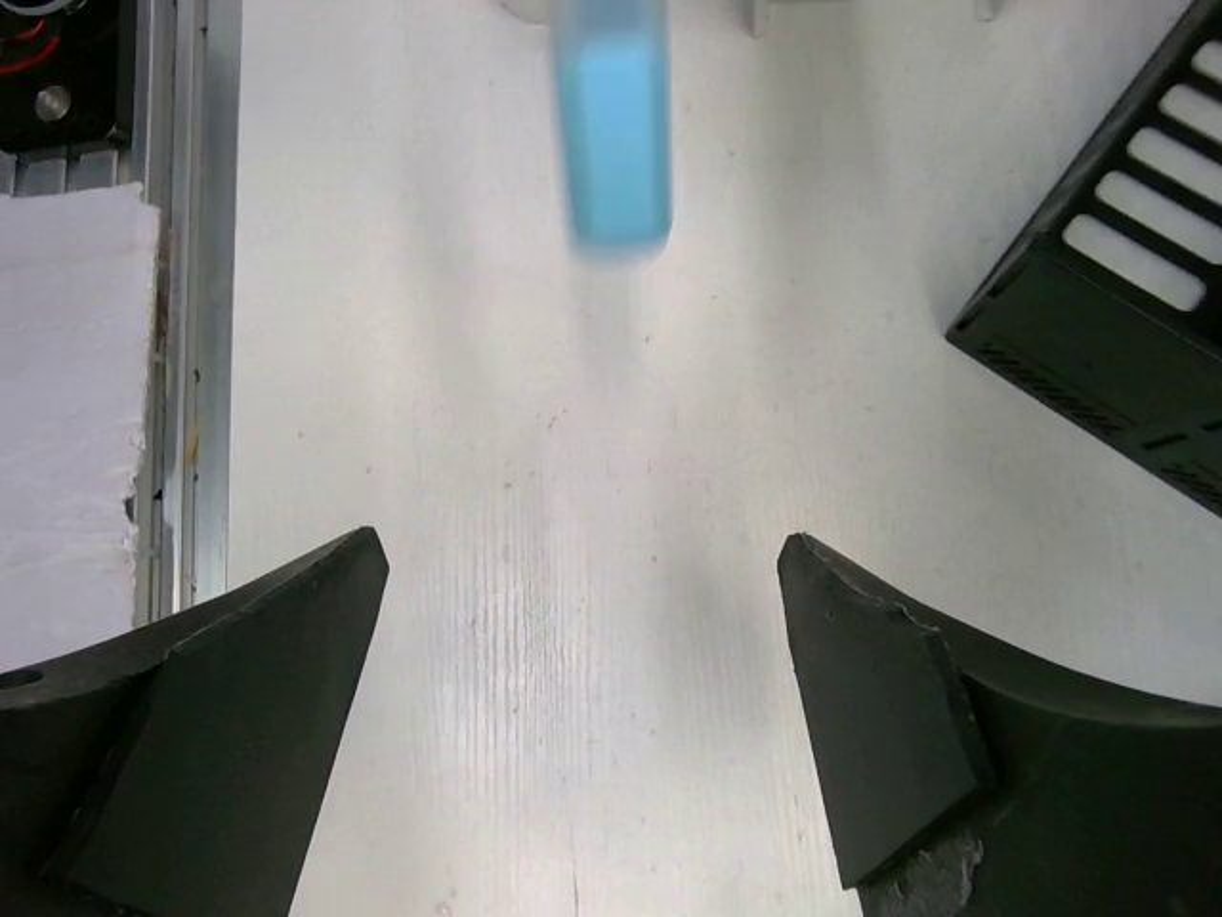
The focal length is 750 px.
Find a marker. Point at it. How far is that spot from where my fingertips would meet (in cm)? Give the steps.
Where the fingertips would meet: pixel (579, 553), depth ≈ 14.9 cm
Marker: pixel (611, 125), depth ≈ 14.9 cm
Forward = object depth - fingertip depth = 14.9 - 14.9 = 0.0 cm
Right of the fingertips ≈ 0.6 cm
Down from the fingertips ≈ -8.6 cm
Total distance = sqrt(forward^2 + right^2 + down^2) = sqrt(0.0^2 + 0.6^2 + (-8.6)^2) = 8.6 cm
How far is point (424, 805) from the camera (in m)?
0.314
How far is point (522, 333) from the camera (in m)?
0.340
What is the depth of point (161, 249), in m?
0.377
